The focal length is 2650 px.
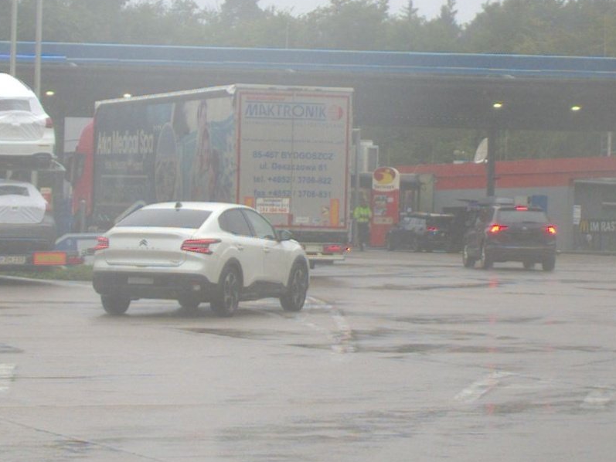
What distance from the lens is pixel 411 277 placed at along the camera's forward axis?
5525 centimetres

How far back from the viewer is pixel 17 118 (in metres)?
45.2

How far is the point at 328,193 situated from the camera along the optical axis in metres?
55.3

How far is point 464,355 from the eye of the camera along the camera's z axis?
25838 millimetres

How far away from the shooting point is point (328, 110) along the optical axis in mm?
55312

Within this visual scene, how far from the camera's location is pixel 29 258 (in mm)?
45153
